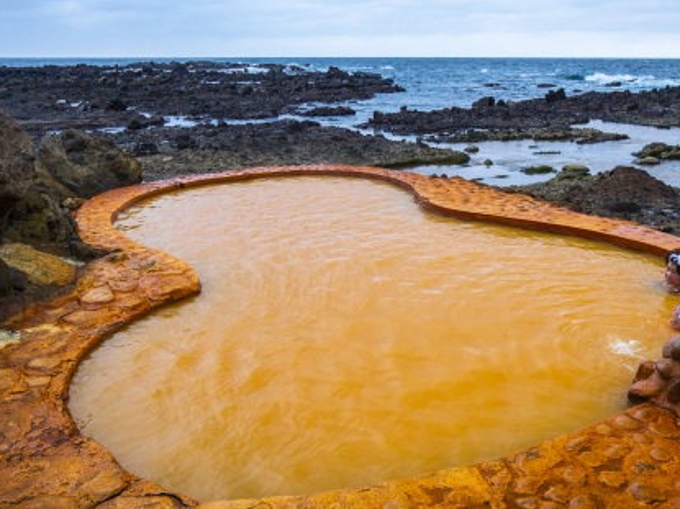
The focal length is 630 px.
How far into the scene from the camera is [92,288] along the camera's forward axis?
18.8ft

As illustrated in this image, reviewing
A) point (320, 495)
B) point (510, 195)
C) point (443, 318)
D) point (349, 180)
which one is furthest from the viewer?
point (349, 180)

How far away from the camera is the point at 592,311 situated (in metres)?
5.07

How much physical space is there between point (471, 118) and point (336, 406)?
60.7 ft

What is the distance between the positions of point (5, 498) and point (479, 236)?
539 centimetres

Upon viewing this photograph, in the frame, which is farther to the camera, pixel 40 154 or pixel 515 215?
pixel 40 154

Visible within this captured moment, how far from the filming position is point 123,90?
1293 inches

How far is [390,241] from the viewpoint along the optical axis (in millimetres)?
7121

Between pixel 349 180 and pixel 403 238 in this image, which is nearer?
pixel 403 238

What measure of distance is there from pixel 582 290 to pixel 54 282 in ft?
15.1

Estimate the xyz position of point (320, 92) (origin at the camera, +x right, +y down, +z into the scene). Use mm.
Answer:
(-1056, -9032, 35110)

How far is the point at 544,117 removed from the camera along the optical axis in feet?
70.9

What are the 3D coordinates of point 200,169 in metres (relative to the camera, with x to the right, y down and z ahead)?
(-2.61, -1.62, 12.20)

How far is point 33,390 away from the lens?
4109mm

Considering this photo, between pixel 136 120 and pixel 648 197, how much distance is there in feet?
52.7

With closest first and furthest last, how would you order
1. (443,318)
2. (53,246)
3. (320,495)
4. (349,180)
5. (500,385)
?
1. (320,495)
2. (500,385)
3. (443,318)
4. (53,246)
5. (349,180)

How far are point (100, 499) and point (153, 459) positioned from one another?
56 centimetres

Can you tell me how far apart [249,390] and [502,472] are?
1776 mm

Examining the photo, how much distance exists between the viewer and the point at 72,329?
4974 millimetres

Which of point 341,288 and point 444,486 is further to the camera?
point 341,288

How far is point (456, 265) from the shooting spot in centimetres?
624

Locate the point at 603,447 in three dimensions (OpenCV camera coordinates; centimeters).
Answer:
(138, 101, 324)

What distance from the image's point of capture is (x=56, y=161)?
9786 mm
